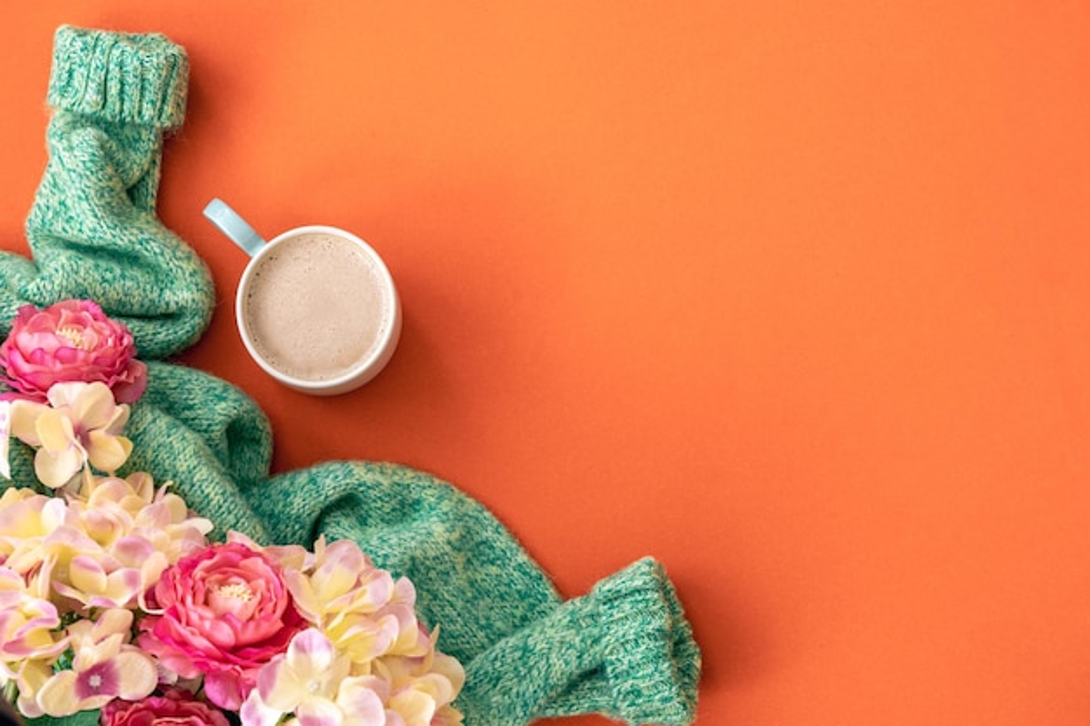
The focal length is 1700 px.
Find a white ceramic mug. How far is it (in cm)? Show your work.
Location: (314, 305)
Opposite edges: (215, 201), (376, 373)
Size in the image = sqrt((376 - 215)**2 + (373 - 201)**2) = 236 px
Physical size ~ 13.7 cm
Depth = focal length * physical size / size in the image = 1700 * 13.7 / 236 = 98.7 cm
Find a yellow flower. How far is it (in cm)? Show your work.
Location: (74, 430)
Opposite edges: (13, 434), (122, 429)
Size in the image = sqrt((122 - 13)**2 + (434 - 429)**2) = 109 px
Physical size ~ 5.3 cm
Depth = focal length * physical size / size in the image = 1700 * 5.3 / 109 = 82.7 cm
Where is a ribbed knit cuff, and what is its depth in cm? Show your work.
Location: (119, 77)
Opposite edges: (53, 63), (185, 89)
Size in the image = sqrt((185 - 53)**2 + (89 - 63)**2) = 135 px
Physical size ~ 8.0 cm
Depth = focal length * physical size / size in the image = 1700 * 8.0 / 135 = 100.7 cm
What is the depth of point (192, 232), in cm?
104.0
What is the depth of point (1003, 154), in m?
1.02
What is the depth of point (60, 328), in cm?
89.7
